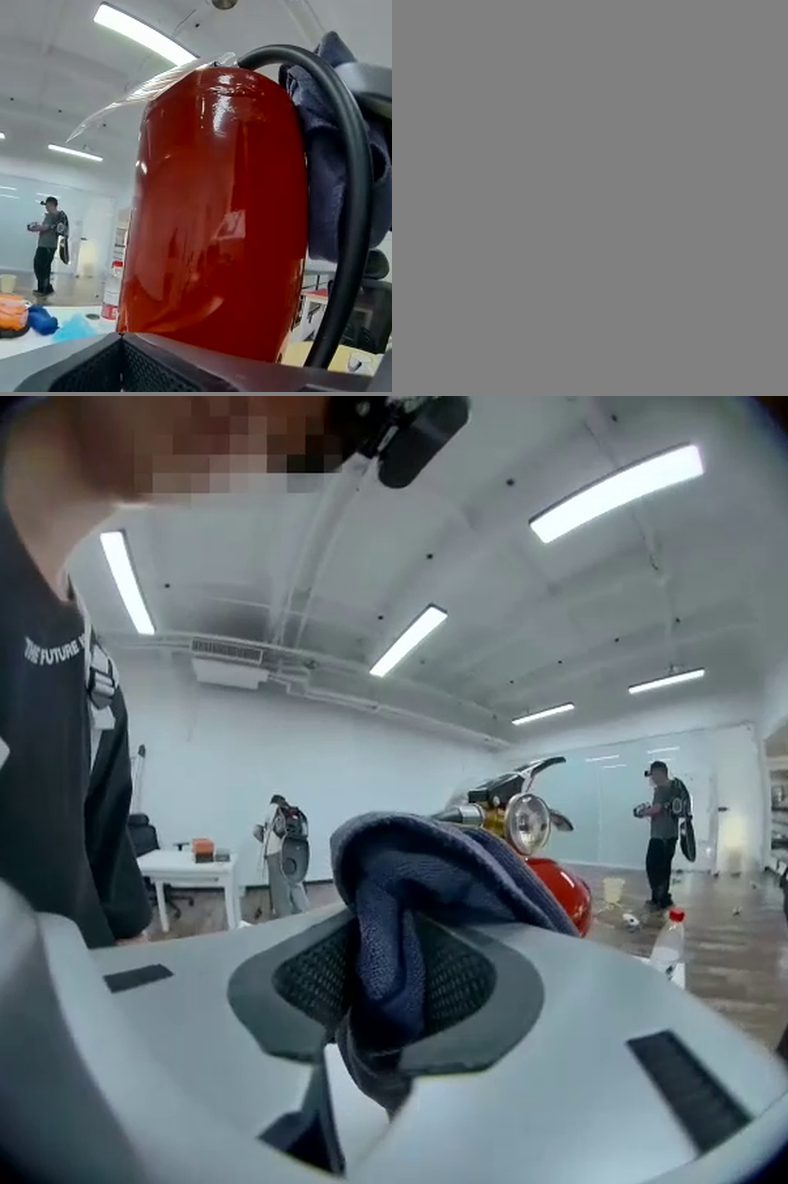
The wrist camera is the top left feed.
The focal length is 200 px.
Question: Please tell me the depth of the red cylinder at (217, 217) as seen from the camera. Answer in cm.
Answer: About 12cm

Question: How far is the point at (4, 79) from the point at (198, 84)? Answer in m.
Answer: About 4.35m

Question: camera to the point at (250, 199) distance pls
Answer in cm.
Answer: About 11cm

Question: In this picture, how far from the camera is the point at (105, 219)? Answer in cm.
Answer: About 498cm

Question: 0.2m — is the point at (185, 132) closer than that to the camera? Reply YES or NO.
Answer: YES

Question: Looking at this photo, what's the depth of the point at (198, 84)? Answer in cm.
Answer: About 13cm

